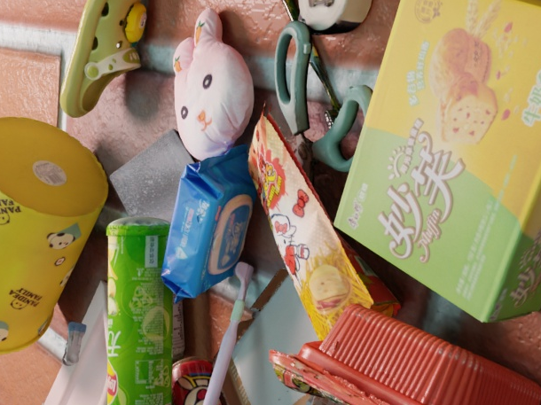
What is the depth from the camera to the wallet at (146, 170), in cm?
91.4
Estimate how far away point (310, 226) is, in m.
0.680
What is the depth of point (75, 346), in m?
1.028
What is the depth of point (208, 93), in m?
0.824
